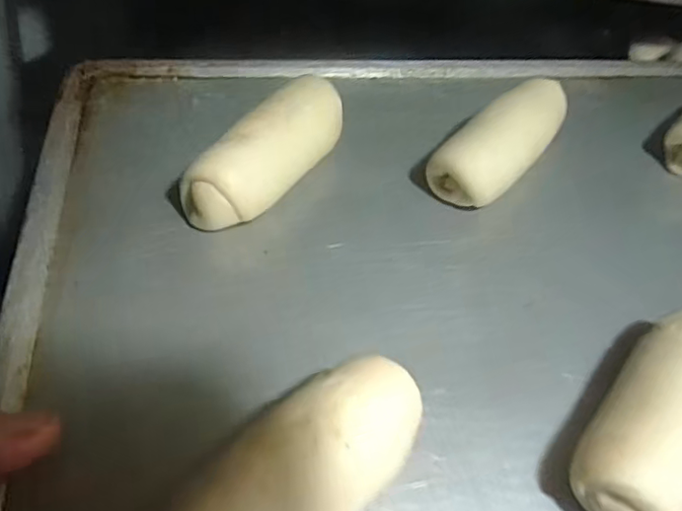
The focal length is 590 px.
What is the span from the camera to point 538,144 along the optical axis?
293 mm

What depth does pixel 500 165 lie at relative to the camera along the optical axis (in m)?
0.275

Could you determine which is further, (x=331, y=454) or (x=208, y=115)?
(x=208, y=115)

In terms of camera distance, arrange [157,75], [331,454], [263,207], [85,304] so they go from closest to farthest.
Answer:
[331,454], [85,304], [263,207], [157,75]

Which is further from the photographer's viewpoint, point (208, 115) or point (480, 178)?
point (208, 115)

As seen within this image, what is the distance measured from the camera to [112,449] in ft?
0.622

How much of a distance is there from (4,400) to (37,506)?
0.132 feet

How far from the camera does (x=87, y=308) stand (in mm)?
230

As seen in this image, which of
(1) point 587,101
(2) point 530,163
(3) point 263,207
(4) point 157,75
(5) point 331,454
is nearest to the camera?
(5) point 331,454

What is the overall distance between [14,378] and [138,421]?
4.6 cm

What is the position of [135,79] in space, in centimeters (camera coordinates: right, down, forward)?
(-11.2, -9.6, 32.5)

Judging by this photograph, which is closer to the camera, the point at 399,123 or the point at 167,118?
the point at 167,118

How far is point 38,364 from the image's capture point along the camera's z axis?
0.211m

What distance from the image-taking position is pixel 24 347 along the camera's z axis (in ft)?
0.700

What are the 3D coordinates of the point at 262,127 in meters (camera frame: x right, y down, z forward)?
(-0.034, -0.056, 0.260)

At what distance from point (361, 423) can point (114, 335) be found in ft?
0.352

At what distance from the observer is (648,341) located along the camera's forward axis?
213mm

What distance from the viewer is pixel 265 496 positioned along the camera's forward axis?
154 millimetres

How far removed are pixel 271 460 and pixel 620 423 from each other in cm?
11.1

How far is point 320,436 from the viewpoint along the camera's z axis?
0.166 m

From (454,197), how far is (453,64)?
4.84 inches

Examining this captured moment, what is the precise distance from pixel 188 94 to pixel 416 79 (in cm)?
13.4

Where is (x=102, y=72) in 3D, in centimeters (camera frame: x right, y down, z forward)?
(-13.0, -10.0, 32.6)
